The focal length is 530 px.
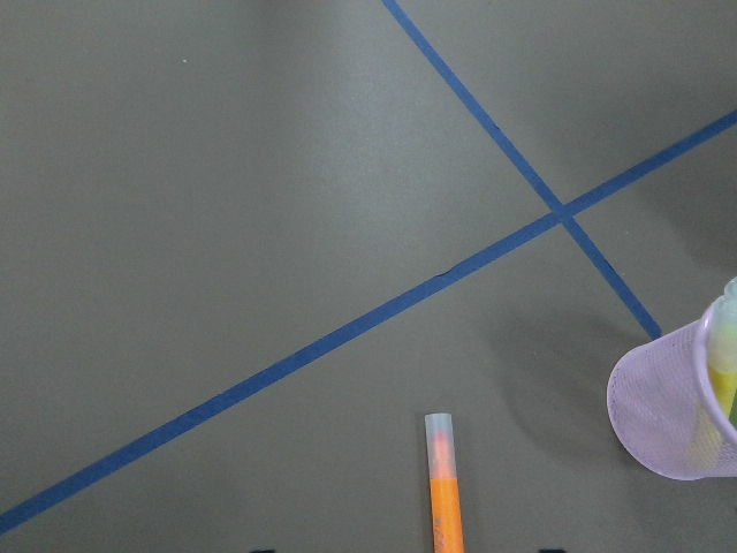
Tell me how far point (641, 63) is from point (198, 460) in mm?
438

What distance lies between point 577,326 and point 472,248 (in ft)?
0.28

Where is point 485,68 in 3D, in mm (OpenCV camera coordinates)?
(91, -164, 418)

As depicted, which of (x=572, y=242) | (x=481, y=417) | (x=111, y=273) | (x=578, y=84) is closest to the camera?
(x=481, y=417)

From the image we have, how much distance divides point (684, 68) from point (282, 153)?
33.0 centimetres

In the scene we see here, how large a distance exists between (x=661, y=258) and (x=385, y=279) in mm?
191

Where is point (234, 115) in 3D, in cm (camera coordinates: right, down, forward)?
(-9.8, -11.9, 39.0)

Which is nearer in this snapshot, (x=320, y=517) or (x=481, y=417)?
(x=320, y=517)

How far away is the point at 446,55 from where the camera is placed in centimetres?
42.1

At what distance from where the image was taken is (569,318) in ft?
1.14

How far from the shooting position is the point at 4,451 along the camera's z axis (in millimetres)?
301

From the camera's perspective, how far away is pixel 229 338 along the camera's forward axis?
331mm

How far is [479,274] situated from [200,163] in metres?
0.21

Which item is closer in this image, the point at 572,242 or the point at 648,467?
the point at 648,467

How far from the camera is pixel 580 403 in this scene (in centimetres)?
32.7

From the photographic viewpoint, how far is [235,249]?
0.35 m

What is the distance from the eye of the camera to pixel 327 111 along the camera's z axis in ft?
1.30

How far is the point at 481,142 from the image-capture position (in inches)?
15.47

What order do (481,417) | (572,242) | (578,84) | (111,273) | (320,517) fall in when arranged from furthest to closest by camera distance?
(578,84), (572,242), (111,273), (481,417), (320,517)

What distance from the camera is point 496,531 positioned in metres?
0.30

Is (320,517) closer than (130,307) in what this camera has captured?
Yes

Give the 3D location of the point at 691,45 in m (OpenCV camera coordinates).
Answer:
(0.266, -0.192, 0.438)

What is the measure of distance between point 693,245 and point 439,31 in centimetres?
25.1
